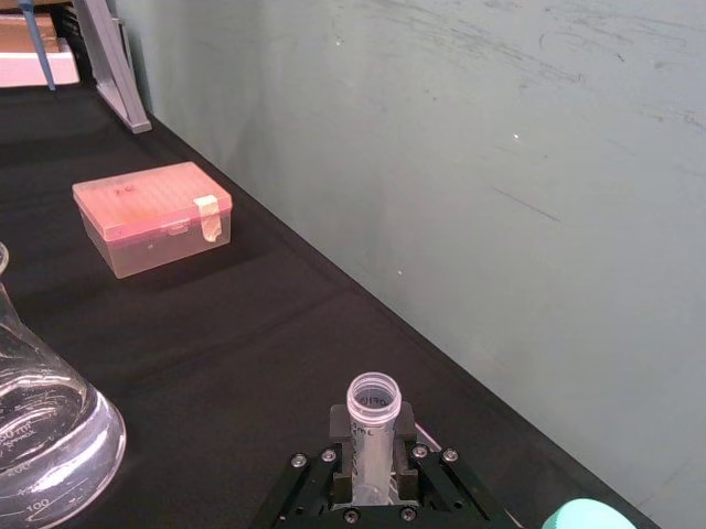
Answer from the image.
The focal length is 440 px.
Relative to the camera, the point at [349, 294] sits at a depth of 41.3cm.
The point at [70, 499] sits 22.8cm from the camera.
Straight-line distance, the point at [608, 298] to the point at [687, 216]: 15.1cm.
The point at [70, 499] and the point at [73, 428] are 4.1cm apart.
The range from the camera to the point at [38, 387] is 20.5cm.
